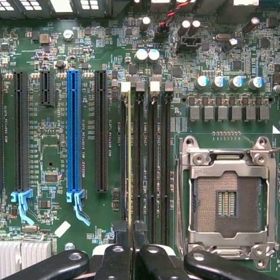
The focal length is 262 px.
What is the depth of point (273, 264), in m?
0.20
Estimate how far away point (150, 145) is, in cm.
19.9
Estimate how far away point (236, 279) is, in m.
0.09
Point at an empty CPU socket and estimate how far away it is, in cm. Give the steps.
Pixel: (227, 192)
Opposite edges: (189, 203), (275, 201)
Apparent size = sqrt((275 - 189)**2 + (203 - 201)**2) = 86 px
True size ~ 6.6 cm
Depth = focal length * true size / apparent size = 262 * 6.6 / 86 = 20.1 cm
